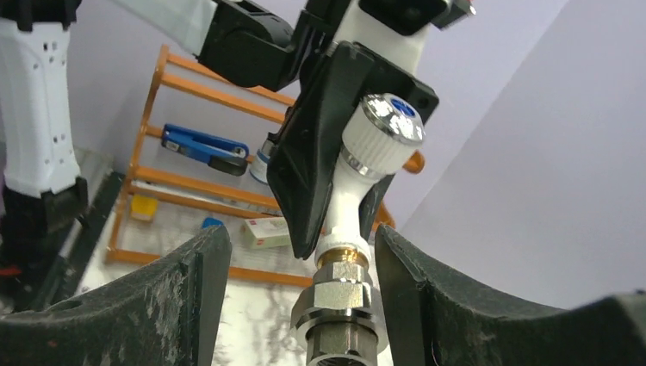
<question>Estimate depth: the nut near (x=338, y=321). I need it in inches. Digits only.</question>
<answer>5.5</answer>
